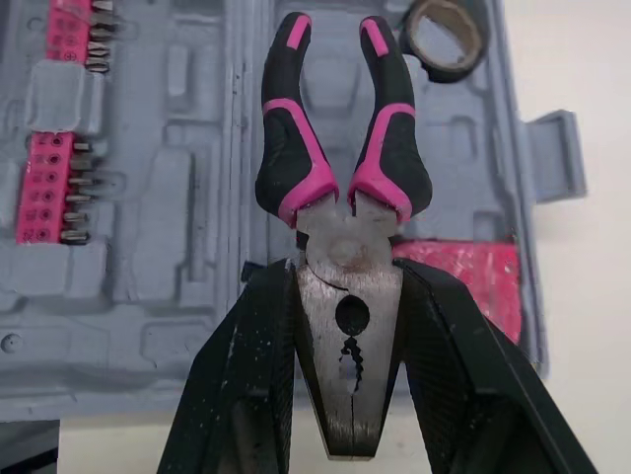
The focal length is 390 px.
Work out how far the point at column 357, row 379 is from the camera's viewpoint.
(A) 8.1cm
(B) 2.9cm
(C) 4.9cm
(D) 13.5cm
(A)
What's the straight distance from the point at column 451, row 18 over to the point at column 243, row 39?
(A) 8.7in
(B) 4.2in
(B)
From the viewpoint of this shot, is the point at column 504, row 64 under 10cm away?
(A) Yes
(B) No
(B)
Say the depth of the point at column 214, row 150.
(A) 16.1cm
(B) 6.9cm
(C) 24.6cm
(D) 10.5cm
(A)
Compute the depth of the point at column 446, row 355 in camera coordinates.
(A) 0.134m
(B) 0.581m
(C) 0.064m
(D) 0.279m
(C)
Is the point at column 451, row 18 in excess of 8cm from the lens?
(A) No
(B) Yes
(B)
